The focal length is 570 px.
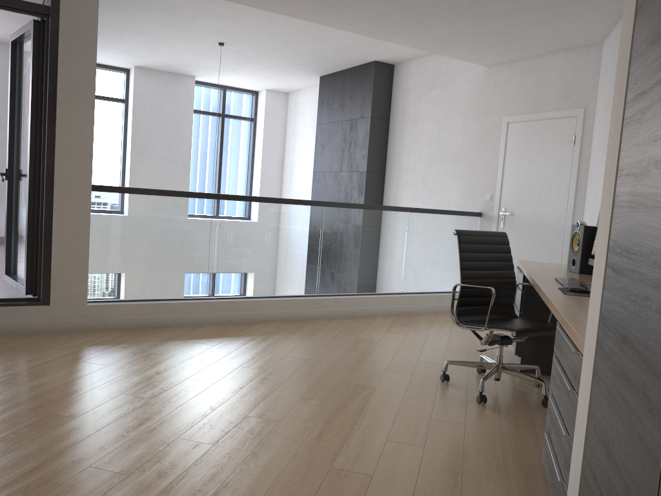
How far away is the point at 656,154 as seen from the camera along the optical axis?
121 centimetres

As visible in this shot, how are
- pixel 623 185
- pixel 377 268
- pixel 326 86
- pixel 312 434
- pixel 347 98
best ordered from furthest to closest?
pixel 326 86
pixel 347 98
pixel 377 268
pixel 312 434
pixel 623 185

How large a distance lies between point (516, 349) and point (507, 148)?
2.71m

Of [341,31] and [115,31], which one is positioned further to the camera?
[115,31]

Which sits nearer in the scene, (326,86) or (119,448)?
(119,448)

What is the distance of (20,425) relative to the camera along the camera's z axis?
8.52 ft

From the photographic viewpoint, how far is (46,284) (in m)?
4.16

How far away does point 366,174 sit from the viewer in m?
7.76

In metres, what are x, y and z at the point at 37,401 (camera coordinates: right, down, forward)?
(-1.48, 0.78, 2.90)

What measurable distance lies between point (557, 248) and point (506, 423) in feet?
9.47

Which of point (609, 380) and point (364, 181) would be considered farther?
point (364, 181)

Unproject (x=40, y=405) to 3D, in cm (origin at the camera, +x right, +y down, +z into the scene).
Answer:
(-144, 78, 285)

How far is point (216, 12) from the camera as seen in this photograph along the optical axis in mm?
6084

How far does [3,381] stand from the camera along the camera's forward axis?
3.14m

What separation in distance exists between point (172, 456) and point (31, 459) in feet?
1.80

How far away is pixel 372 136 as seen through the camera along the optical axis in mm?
7741

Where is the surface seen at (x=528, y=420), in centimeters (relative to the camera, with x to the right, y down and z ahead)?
(109, 95, 314)

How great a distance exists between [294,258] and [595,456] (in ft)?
12.9

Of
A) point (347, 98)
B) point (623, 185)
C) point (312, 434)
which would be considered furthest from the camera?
point (347, 98)

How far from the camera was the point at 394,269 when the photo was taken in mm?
5850

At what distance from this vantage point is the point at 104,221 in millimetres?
4377

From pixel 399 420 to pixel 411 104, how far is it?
17.4 feet

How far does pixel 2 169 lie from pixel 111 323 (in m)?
5.38
